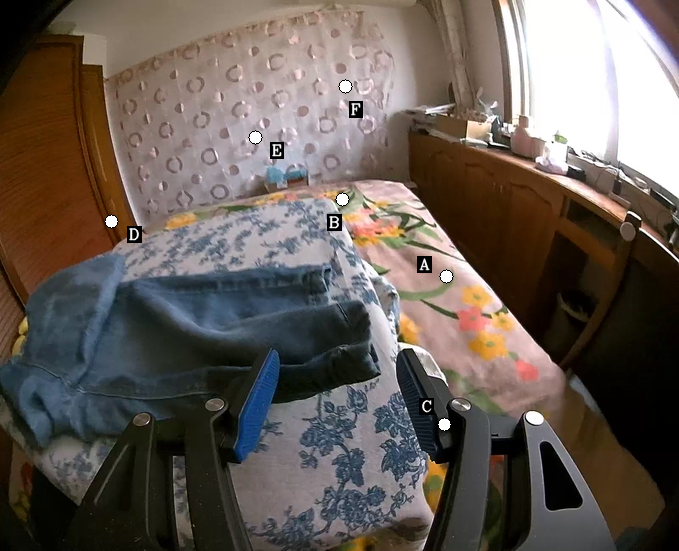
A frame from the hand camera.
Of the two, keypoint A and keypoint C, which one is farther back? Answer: Keypoint A.
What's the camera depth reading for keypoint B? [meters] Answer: Around 1.28 metres.
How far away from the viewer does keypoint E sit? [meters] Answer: 1.72 metres, roughly.
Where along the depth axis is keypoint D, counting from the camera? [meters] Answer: 1.01 metres or so.
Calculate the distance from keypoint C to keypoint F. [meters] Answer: 2.15 metres or so.
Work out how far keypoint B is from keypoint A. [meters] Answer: Just about 0.73 metres.
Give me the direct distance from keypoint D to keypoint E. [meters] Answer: Somewhere around 1.20 metres.
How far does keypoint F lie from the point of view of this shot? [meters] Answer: Roughly 1.55 metres.
